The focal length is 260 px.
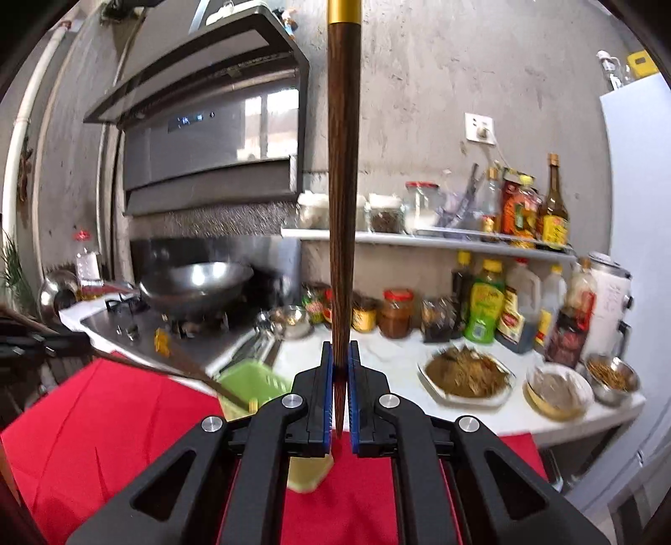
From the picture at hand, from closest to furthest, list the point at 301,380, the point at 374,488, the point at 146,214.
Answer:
the point at 301,380, the point at 374,488, the point at 146,214

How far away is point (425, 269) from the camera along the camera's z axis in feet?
2.357

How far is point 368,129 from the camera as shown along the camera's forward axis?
2.102ft

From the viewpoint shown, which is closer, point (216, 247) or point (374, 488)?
point (374, 488)

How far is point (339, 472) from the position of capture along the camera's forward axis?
0.299 m

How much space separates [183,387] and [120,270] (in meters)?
1.105

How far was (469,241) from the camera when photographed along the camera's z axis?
554 millimetres

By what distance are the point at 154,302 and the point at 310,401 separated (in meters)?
0.627

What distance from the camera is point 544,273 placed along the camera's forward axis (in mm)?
580

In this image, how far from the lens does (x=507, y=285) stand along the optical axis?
2.046 ft

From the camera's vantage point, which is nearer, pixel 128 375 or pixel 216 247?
pixel 128 375

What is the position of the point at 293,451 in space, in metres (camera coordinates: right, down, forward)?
(-0.013, 0.049, 0.064)

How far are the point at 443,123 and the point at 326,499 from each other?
34.42 inches

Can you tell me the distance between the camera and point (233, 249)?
2.746ft

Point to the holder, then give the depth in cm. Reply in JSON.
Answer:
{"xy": [252, 384], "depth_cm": 33.8}

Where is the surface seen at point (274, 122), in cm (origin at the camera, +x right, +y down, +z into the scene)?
(-19.0, -48.2, 63.3)

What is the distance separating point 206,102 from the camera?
632 millimetres

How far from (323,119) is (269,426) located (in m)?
0.797
